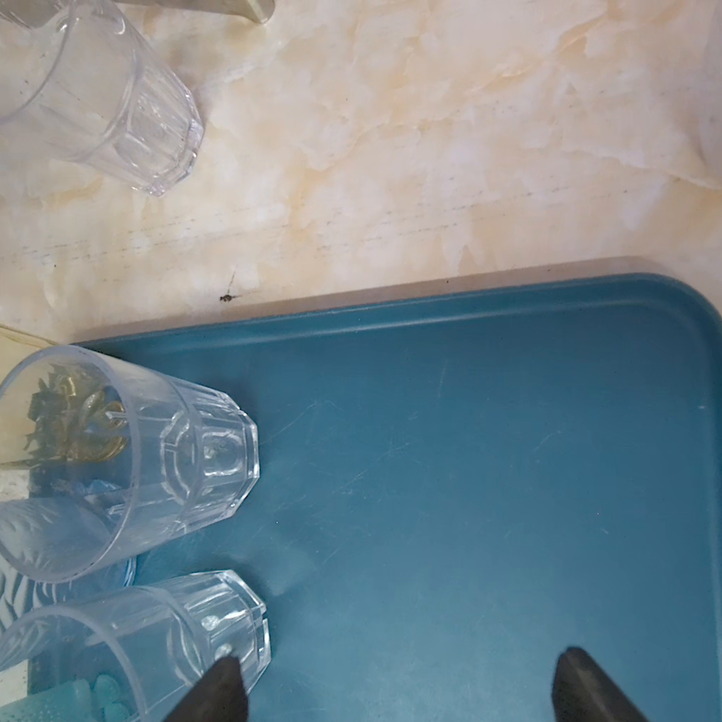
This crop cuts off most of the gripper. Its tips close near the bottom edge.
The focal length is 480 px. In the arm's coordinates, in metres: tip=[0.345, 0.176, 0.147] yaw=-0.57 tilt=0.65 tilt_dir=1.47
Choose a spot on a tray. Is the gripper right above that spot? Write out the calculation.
Tray: pixel (496, 504)
Spot straight below the gripper: (497, 562)
Error right in the picture ≈ 0.000 m
Error up in the picture ≈ 0.024 m
Picture right, in the arm's axes = (cos(yaw), sin(yaw)) = (cos(-0.57), sin(-0.57)) = (0.842, -0.540)
Picture up, in the arm's axes = (-sin(yaw), cos(yaw)) = (0.540, 0.842)
Move = error right × picture right + error up × picture up = 0.000 × (0.842, -0.540) + 0.024 × (0.540, 0.842) = (0.013, 0.020) m
Goal = tip + move = (0.345, 0.176) + (0.013, 0.020) = (0.358, 0.196) m
Distance to move = √(0.013² + 0.020²) = 0.024 m
Lined up (within 0.02 m)? 0.024 ≥ 0.02, so no
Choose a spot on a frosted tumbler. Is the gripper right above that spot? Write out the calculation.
Frosted tumbler: pixel (155, 427)
Spot straight below the gripper: (497, 562)
Error right in the picture ≈ -0.122 m
Error up in the picture ≈ 0.054 m
Picture right, in the arm's axes = (cos(yaw), sin(yaw)) = (cos(-0.57), sin(-0.57)) = (0.842, -0.540)
Picture up, in the arm's axes = (-sin(yaw), cos(yaw)) = (0.540, 0.842)
Move = error right × picture right + error up × picture up = -0.122 × (0.842, -0.540) + 0.054 × (0.540, 0.842) = (-0.074, 0.111) m
Goal = tip + move = (0.345, 0.176) + (-0.074, 0.111) = (0.271, 0.287) m
Distance to move = √((-0.074)² + 0.111²) = 0.133 m
Lined up (within 0.02 m)? 0.133 ≥ 0.02, so no
